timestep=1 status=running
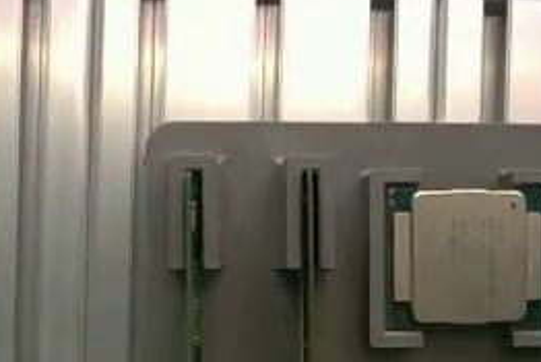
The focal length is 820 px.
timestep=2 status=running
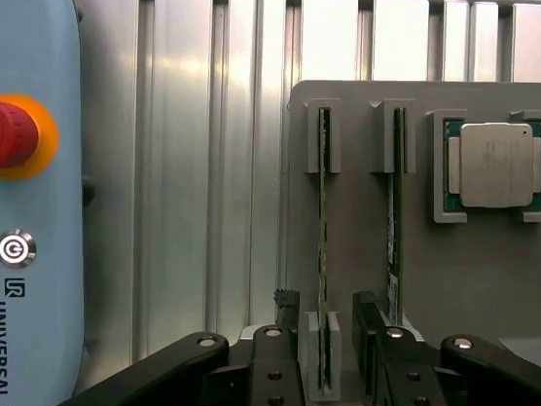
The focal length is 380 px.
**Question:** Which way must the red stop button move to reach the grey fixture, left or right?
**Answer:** right

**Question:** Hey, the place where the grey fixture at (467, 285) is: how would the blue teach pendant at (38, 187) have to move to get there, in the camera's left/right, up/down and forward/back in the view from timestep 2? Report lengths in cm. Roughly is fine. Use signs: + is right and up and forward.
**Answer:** [21, -5, 4]

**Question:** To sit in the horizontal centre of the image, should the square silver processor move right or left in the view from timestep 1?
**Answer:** left

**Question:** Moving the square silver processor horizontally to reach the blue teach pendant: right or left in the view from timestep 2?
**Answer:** left

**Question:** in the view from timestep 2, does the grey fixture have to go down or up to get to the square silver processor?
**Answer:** up

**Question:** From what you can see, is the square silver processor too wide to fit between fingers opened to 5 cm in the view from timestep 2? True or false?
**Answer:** false

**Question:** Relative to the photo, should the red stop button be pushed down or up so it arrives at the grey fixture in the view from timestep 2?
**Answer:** down

